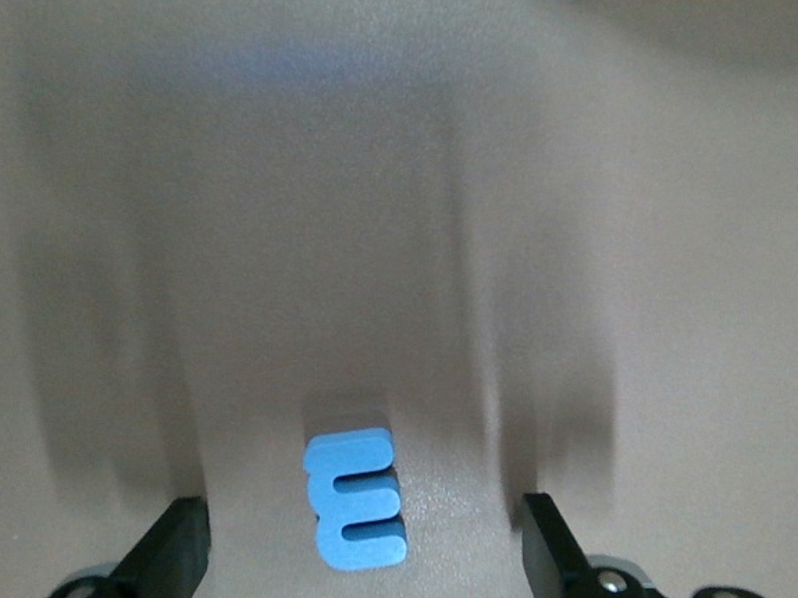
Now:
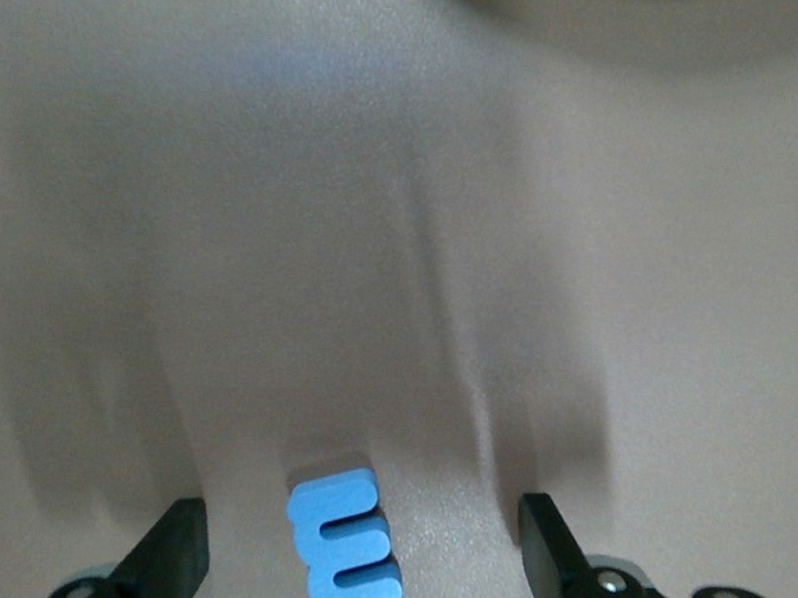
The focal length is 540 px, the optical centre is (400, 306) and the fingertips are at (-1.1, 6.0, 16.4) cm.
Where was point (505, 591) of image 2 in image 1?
[503, 560]
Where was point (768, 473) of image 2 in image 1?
[775, 472]
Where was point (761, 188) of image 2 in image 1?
out of view
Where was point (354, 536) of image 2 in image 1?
[366, 492]
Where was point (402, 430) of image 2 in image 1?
[421, 395]
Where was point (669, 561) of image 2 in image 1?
[667, 549]
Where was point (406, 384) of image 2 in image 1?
[428, 351]
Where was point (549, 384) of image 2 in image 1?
[564, 366]
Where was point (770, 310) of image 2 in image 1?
out of view
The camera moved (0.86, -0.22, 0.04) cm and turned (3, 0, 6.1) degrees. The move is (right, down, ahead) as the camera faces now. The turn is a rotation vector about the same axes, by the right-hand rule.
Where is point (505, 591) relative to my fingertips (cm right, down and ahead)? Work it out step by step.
In image 1: (503, 560)
Lens distortion: small
Corrected for the turn = (503, 560) rotated by (-3, 0, -6.1) degrees = (534, 583)
Shift in x = 534 - 505 = 29 px
Pixels from centre = 534 - 400 = 134 px
Depth = (focal length × move right - pixels from centre × move ahead) / shift = (540 × 0.86 - 134 × 0.04) / 29 = (464.4 - 5.36) / 29 = 459.04 / 29 = 15.8 cm
Right of the camera = (x - centre x) × depth / focal length = (505 - 400) × 15.8 / 540 = 3.1 cm
Down from the camera = (y - centre y) × depth / focal length = (591 - 306) × 15.8 / 540 = 8.3 cm
From the fingertips = (right, down, depth) - fingertips = (3.1, 8.3, 15.8) - (-1.1, 6.0, 16.4) = (4.2, 2.3, -0.6) cm
Between the fingers? no
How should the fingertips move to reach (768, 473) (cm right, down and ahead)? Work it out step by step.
In image 1: (775, 472)
Lens distortion: small
Corrected for the turn = (775, 472) rotated by (-3, 0, -6.1) degrees = (798, 462)
Shift in x = 798 - 768 = 30 px
Pixels from centre = 798 - 400 = 398 px
Depth = (focal length × move right - pixels from centre × move ahead) / shift = (540 × 0.86 - 398 × 0.04) / 30 = (464.4 - 15.92) / 30 = 448.48 / 30 = 14.9 cm
Right of the camera ≈ 10.3 cm
Down from the camera ≈ 4.7 cm
From the fingertips = (right, down, depth) - fingertips = (10.3, 4.7, 14.9) - (-1.1, 6.0, 16.4) = (11.4, -1.3, -1.5) cm
Between the fingers? no
